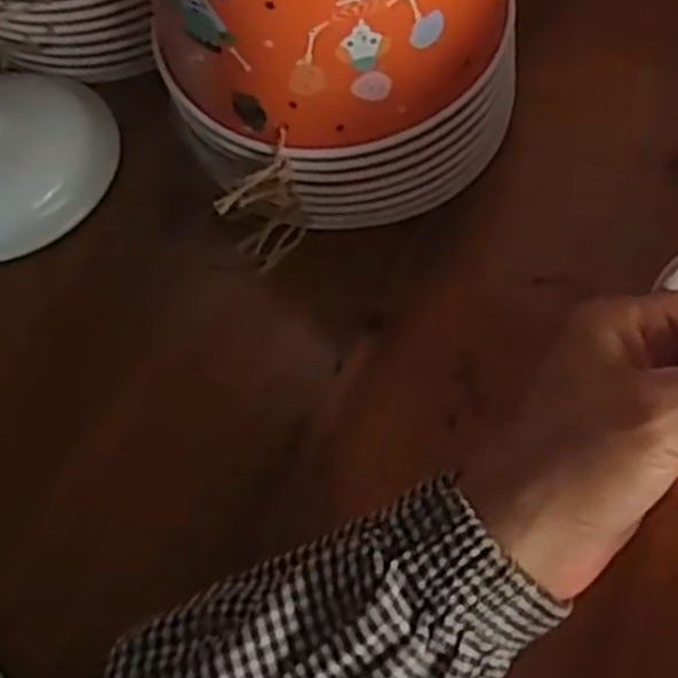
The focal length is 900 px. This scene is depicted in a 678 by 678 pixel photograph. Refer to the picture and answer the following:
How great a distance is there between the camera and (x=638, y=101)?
16.91 inches

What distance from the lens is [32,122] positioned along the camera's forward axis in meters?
0.435

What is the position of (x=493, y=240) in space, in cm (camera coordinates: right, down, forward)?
(7.1, -4.5, 40.4)

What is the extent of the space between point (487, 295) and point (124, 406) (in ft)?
0.528

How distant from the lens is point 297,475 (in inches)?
15.02

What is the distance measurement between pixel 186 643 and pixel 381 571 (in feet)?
0.218

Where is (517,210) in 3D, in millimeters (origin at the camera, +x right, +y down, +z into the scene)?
(83, -59, 408)

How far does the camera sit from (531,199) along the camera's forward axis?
1.346 ft

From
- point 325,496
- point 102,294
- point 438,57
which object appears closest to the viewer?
point 438,57

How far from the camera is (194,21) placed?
12.85 inches

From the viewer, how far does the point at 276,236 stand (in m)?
0.404

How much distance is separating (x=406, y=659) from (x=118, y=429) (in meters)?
0.177

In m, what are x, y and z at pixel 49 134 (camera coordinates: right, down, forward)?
(-0.136, -0.098, 0.434)

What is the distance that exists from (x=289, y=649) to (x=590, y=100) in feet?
0.984

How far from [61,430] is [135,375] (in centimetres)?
3.6

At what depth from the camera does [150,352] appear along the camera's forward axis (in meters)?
0.405

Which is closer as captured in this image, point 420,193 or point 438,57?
point 438,57

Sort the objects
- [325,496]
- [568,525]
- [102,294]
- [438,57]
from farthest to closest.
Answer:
1. [102,294]
2. [325,496]
3. [438,57]
4. [568,525]

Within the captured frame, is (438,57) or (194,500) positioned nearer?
(438,57)

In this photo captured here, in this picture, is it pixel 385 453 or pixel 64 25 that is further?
pixel 64 25

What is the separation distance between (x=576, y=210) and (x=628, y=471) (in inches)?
7.26

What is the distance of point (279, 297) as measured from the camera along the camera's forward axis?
0.412 meters

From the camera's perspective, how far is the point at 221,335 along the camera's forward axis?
407 millimetres
